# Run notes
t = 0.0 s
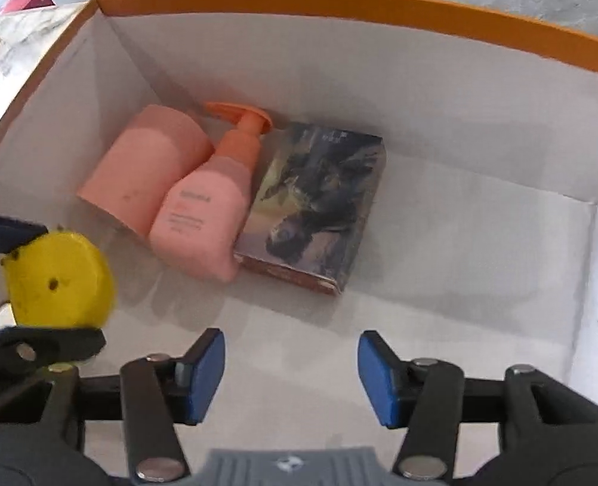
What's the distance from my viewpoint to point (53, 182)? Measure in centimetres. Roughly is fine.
Roughly 22 cm.
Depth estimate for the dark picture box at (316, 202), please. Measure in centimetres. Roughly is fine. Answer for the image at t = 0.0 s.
Roughly 22 cm.
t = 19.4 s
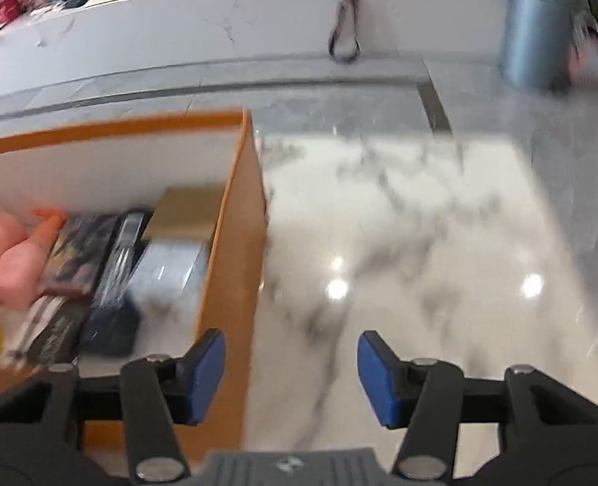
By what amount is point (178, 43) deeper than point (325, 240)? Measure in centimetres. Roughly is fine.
Roughly 113 cm.
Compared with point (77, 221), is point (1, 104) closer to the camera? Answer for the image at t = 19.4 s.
No.
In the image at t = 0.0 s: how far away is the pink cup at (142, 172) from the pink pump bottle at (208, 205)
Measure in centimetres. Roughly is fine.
Roughly 4 cm.
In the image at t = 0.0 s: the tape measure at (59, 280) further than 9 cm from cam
Yes.
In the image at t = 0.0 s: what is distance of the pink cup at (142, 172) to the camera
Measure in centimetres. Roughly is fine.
Roughly 23 cm.
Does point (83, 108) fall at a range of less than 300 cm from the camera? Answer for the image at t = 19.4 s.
Yes.
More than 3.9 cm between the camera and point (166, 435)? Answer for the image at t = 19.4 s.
Yes.
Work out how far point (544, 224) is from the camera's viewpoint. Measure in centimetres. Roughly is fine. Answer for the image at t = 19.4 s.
Roughly 37 cm.
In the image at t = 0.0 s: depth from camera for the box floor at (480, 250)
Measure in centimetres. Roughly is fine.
Roughly 22 cm.
